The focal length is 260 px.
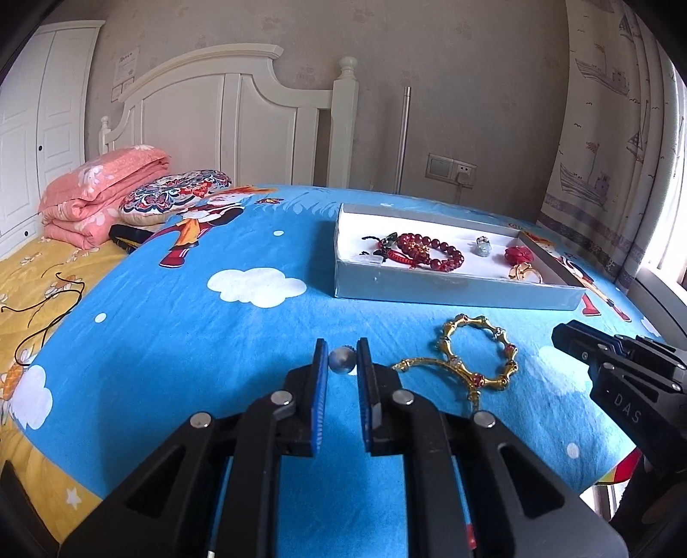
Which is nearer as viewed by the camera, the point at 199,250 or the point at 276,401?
the point at 276,401

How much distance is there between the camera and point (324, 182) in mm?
887

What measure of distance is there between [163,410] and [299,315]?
0.12m

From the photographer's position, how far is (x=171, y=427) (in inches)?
4.02

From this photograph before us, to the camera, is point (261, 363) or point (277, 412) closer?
point (277, 412)

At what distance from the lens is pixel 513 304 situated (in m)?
0.22

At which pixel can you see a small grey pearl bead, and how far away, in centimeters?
(342,359), 11.5 centimeters

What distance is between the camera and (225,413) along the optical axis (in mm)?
117

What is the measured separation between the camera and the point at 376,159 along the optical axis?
84.1cm

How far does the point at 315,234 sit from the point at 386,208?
3.99 inches

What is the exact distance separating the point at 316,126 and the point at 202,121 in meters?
0.50

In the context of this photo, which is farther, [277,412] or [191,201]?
[191,201]

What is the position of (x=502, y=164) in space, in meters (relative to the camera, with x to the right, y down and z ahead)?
(0.562, -0.416, 0.740)

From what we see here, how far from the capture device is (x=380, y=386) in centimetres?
8.2

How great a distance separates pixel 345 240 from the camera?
0.30m

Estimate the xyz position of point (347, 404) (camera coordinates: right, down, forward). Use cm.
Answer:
(0.3, 6.6, 13.2)

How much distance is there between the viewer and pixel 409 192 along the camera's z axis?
0.87 metres

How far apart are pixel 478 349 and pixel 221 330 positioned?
187mm
